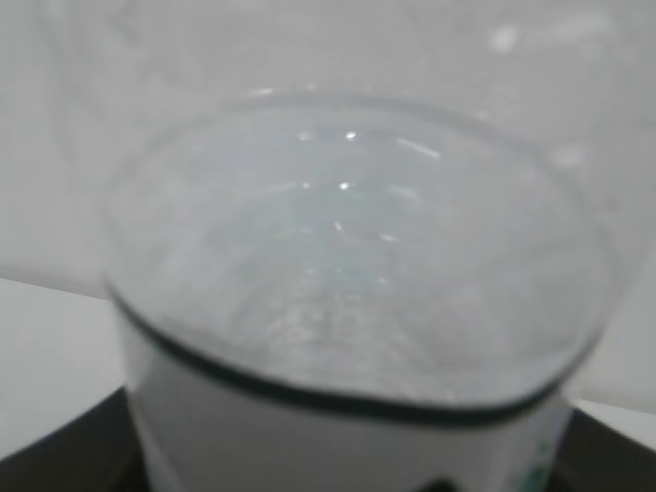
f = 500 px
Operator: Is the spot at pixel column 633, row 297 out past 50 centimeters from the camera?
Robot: No
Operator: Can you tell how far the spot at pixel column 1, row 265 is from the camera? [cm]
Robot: Looks like 46.5 centimeters.
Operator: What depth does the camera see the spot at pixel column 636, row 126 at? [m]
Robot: 0.327 meters or so.
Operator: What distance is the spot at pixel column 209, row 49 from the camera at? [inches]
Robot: It's roughly 13.7 inches from the lens.
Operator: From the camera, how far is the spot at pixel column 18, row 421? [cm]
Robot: The depth is 33.1 centimeters.
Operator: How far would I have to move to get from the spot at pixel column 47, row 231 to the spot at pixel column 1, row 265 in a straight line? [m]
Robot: Somewhere around 0.071 meters.
